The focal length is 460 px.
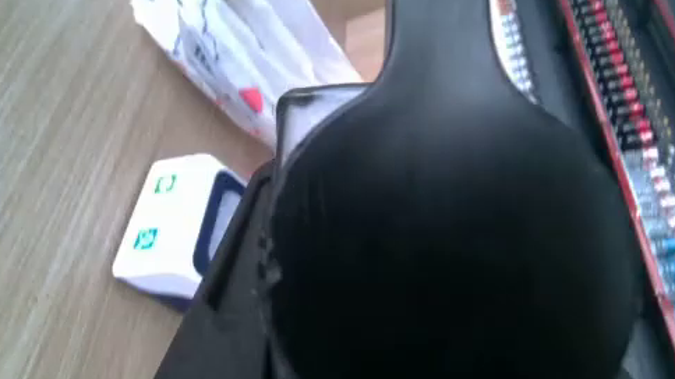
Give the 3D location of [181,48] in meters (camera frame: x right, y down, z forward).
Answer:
(-0.123, -0.112, 0.356)

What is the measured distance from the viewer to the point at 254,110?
1.335 feet

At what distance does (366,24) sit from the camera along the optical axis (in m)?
0.821

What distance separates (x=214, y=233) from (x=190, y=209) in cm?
2.3

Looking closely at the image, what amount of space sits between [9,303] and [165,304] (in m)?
0.111

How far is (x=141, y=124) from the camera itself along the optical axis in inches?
13.17

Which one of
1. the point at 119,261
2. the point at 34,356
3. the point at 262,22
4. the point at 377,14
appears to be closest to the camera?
the point at 34,356

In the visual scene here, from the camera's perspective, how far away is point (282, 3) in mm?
530

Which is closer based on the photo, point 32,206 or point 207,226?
point 32,206

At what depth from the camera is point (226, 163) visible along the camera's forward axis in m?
0.425

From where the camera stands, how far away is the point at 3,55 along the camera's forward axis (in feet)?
0.817

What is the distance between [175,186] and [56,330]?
0.117m

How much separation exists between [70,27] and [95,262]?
157mm

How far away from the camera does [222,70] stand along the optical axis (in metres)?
0.373

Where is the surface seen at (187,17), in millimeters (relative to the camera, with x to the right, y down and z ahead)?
(-117, -134, 351)

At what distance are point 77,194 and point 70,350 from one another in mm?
93

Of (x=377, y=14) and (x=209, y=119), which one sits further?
(x=377, y=14)

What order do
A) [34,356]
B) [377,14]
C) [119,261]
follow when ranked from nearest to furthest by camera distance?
[34,356] → [119,261] → [377,14]

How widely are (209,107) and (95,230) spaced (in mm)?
172

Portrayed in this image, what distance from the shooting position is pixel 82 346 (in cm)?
26.0

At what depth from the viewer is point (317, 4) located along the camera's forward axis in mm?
716

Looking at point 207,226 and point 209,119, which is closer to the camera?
point 207,226

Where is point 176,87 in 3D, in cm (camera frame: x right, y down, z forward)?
(-13.6, -8.7, 37.9)
